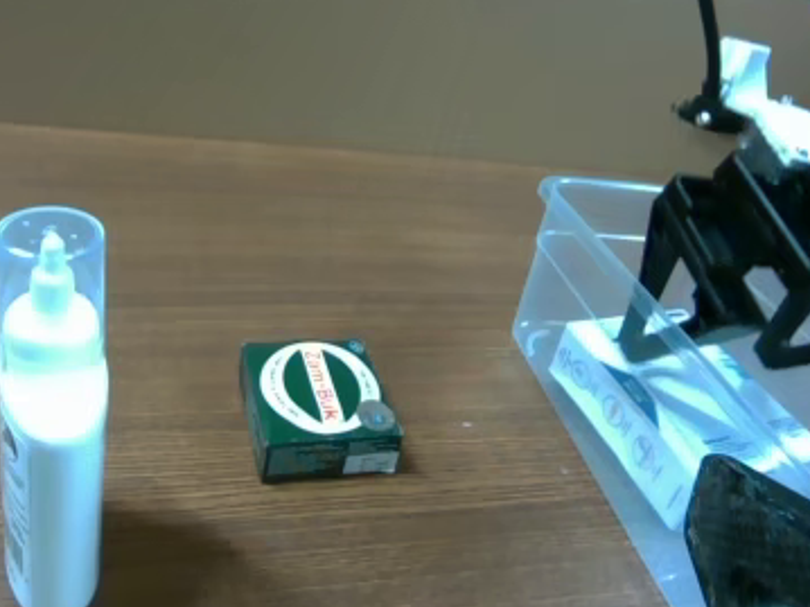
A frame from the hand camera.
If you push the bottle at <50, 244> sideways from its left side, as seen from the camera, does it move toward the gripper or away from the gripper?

Toward the gripper.

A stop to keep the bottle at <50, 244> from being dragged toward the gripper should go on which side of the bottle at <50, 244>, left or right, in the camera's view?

Right.

